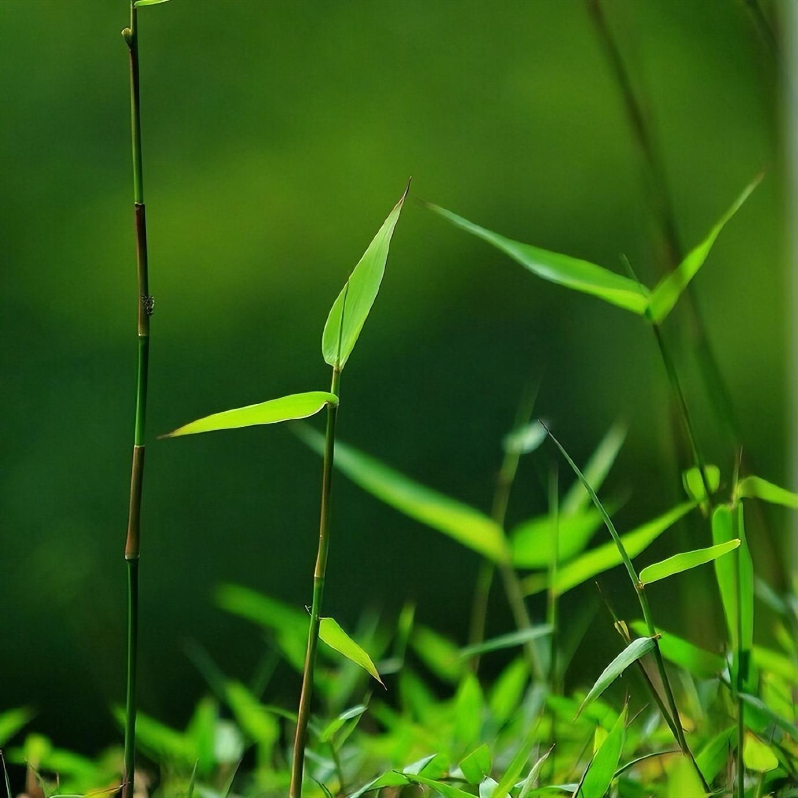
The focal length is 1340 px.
1. Does the green leaf located at (562, 268) sit beyond the 16 inches mark from the camera?
a. Yes
b. No
a
2. Does the yellow-green leaf located at (358, 294) sit beyond the 9.9 inches mark from the camera?
a. Yes
b. No
a
3. Does the bamboo sprig located at (643, 607) sit beyond the 40 inches mark from the camera?
a. Yes
b. No
b
4. Does the point at (346, 321) sit beyond the 10 inches mark from the camera?
a. Yes
b. No
a
